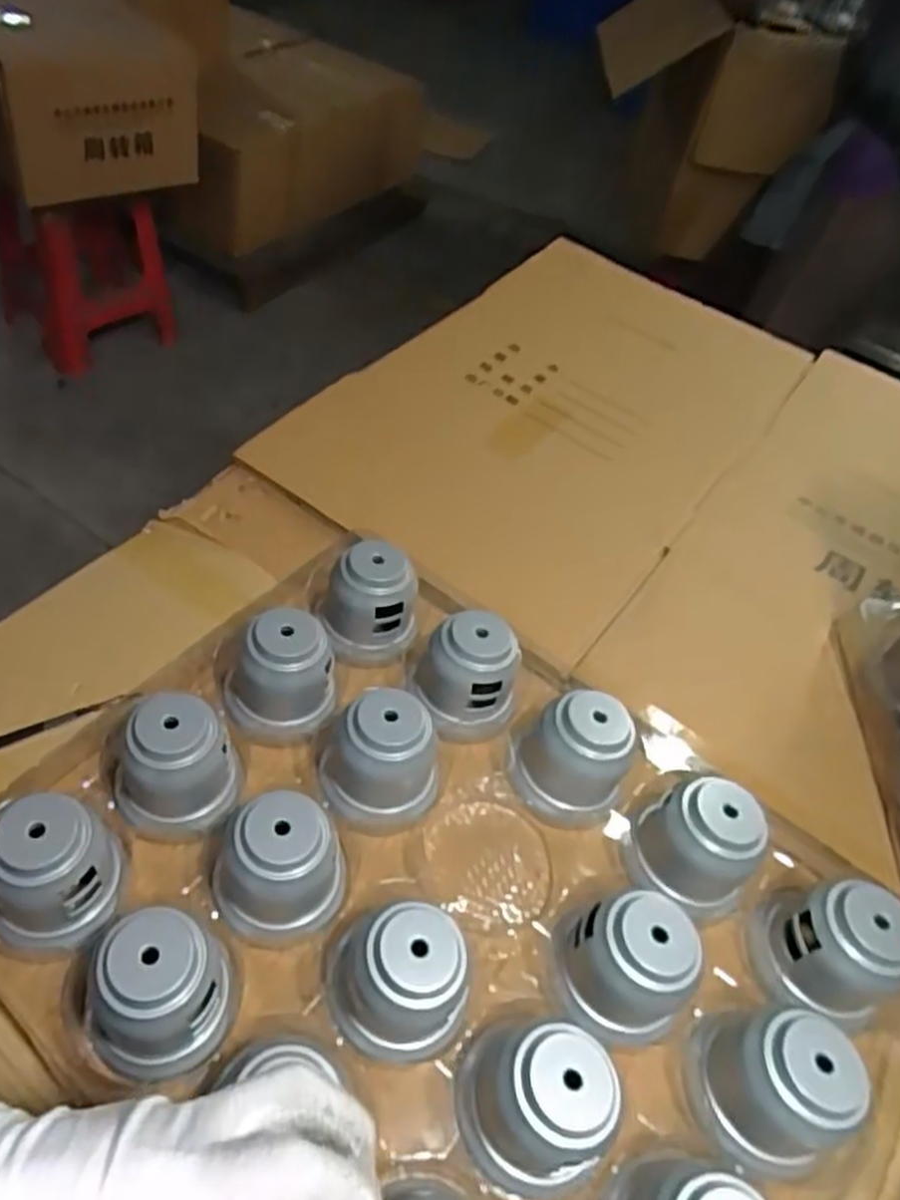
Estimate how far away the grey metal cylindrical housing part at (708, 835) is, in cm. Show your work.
Endpoints: (737, 784), (664, 892)
Real span ≈ 9.2 cm
Span in the image = √((737 - 664)² + (892 - 784)²) = 130 px
Focal length ≈ 800 px
Distance = focal length · real span / span in the image = 800 · 9.2 / 130 = 56.6 cm
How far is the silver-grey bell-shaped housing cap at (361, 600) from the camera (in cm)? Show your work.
Endpoints: (366, 538), (366, 663)
Real span ≈ 10.6 cm
Span in the image = 663 - 538 = 125 px
Distance = focal length · real span / span in the image = 800 · 10.6 / 125 = 67.8 cm
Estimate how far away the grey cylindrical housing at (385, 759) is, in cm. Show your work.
Endpoints: (378, 688), (378, 832)
Real span ≈ 10.6 cm
Span in the image = 832 - 688 = 144 px
Distance = focal length · real span / span in the image = 800 · 10.6 / 144 = 58.9 cm
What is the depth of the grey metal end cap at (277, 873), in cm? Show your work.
Endpoints: (277, 789), (277, 938)
Real span ≈ 9.8 cm
Span in the image = 938 - 789 = 149 px
Distance = focal length · real span / span in the image = 800 · 9.8 / 149 = 52.6 cm
